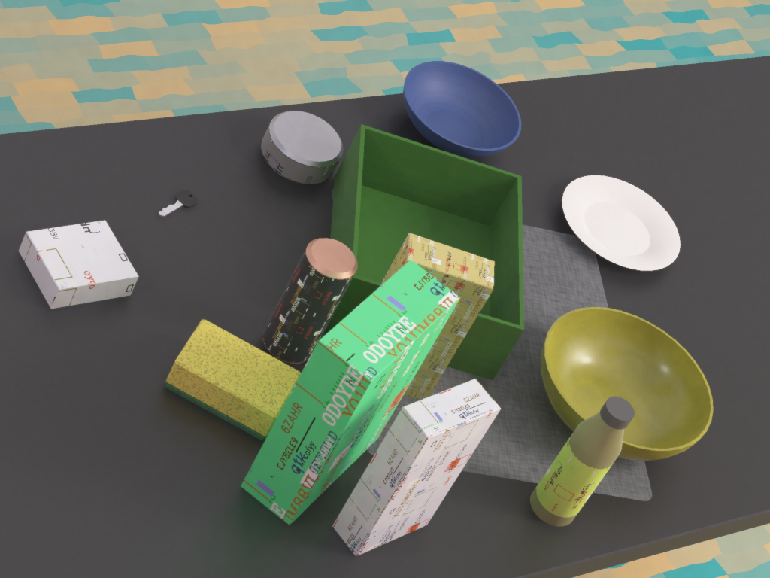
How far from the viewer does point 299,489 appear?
80.62 inches

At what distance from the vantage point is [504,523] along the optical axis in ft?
7.164

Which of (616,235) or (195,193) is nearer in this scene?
(195,193)

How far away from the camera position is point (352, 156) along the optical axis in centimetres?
238.7

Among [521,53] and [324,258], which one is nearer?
[324,258]

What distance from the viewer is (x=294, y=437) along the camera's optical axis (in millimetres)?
2020

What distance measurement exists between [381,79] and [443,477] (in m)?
1.960

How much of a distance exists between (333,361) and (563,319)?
0.447 metres

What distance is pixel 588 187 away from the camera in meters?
2.581

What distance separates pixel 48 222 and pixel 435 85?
563 mm

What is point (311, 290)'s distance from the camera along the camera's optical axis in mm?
2149

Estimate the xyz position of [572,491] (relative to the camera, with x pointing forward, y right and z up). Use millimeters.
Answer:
(2170, 182, -196)

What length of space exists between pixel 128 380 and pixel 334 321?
243 millimetres

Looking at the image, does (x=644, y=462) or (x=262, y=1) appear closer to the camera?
(x=644, y=462)

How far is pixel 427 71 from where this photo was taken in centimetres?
258.2

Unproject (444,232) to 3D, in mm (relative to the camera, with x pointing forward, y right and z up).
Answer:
(2443, 65, 61)

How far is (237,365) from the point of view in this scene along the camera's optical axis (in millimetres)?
2139

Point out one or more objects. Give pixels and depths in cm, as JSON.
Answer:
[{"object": "bowl", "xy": [460, 109], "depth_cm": 260.2}]
